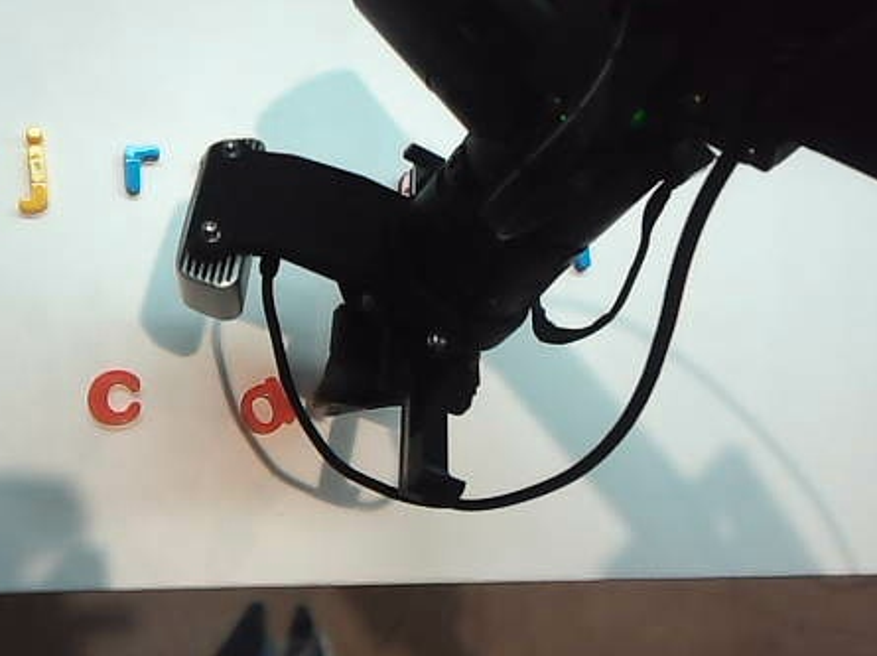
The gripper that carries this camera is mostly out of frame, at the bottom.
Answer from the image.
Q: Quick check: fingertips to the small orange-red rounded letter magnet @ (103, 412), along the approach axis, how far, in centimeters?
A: 25.2 centimeters
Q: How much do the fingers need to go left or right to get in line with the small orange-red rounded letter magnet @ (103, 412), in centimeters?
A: 10.8 centimeters to the left
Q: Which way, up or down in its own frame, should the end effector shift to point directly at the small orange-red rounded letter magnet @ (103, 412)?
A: down
